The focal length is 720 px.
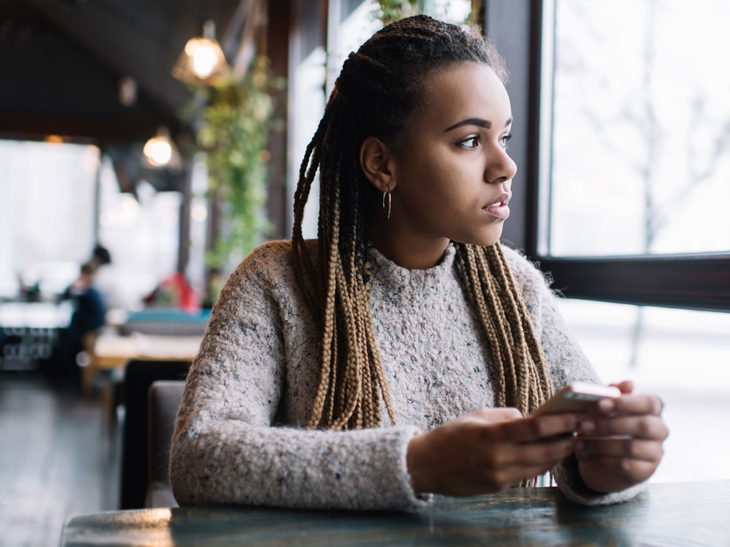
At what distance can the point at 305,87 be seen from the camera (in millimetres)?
4847

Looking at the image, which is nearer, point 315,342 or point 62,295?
point 315,342

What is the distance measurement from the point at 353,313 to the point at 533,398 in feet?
1.05

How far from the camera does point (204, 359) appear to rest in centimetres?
101

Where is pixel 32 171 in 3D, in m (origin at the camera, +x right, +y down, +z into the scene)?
(-4.10, -1.26, 8.98)

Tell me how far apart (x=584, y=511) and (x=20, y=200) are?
9.42m

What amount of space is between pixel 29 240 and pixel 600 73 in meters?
8.67

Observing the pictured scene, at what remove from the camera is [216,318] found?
1.08 meters

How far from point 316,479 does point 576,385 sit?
303 mm

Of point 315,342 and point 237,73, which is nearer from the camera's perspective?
point 315,342

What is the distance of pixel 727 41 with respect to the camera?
4.50ft

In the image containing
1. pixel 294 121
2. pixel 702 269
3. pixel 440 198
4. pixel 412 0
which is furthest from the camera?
pixel 294 121

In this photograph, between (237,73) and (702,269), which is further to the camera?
(237,73)

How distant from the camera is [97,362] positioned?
3544 millimetres

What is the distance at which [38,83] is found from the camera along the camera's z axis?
28.7ft

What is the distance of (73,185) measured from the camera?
9125mm

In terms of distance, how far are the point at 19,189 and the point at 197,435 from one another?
29.9ft

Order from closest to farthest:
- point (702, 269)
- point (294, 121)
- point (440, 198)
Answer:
point (440, 198), point (702, 269), point (294, 121)

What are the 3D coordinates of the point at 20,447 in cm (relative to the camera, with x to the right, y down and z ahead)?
(-206, 104, 435)

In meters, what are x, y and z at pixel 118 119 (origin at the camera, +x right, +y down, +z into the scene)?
(-3.08, -1.92, 9.07)

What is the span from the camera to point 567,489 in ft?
2.82

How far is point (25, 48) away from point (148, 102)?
1496mm

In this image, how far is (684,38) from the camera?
152 centimetres
